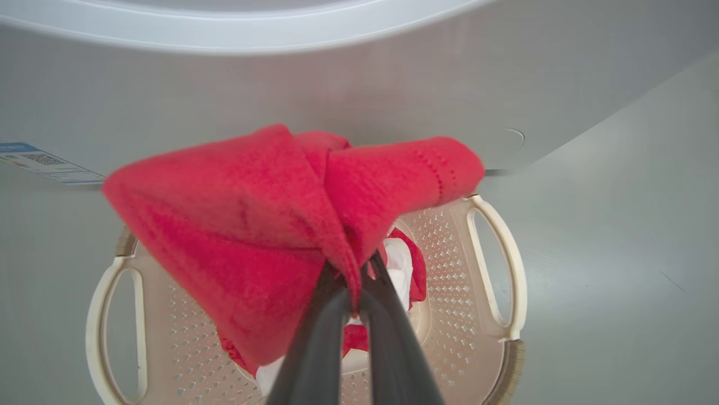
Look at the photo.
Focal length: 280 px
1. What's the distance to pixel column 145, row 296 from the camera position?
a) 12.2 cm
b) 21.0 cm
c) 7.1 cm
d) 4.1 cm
b) 21.0 cm
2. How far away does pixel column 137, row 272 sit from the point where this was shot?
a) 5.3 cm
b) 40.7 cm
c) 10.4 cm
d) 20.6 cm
d) 20.6 cm
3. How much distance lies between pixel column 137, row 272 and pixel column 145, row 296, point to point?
2.0 cm
